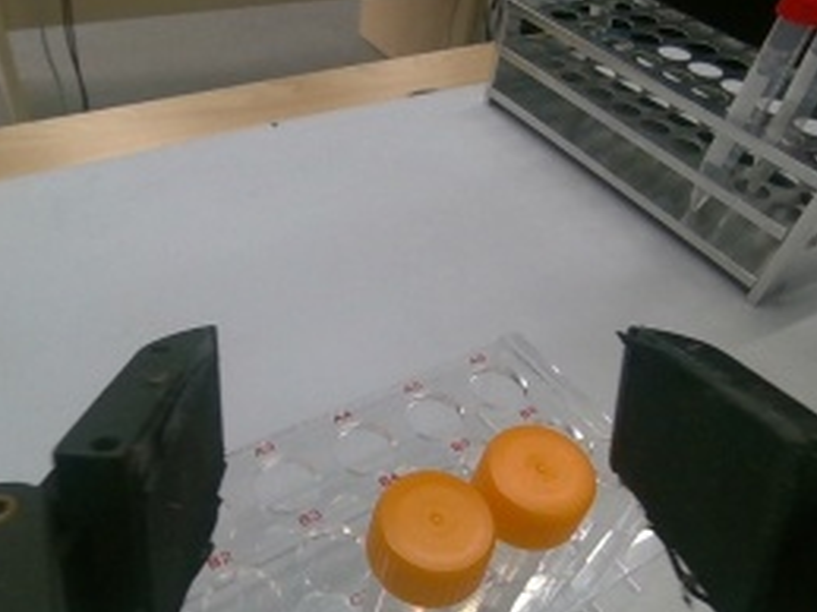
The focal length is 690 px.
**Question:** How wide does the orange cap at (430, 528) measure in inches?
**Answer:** 0.7 inches

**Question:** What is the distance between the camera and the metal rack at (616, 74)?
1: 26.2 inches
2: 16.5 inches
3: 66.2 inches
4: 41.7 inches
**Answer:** 2

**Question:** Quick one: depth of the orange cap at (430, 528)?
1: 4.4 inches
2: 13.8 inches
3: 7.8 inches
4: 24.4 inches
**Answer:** 1

